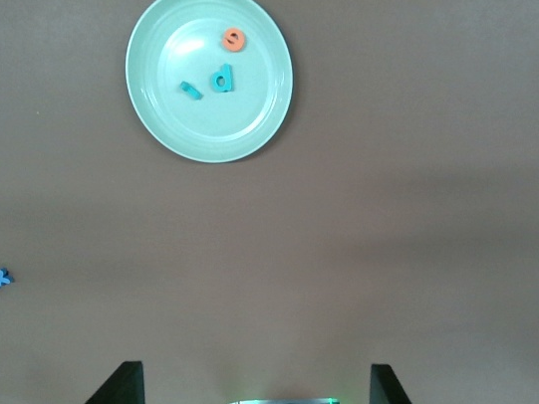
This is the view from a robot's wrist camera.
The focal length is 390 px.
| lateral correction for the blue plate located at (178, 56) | Left. |
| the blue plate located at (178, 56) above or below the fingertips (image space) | Above. |
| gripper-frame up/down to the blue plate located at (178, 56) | Up: 0.24m. |
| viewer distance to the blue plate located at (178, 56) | 0.47m. |
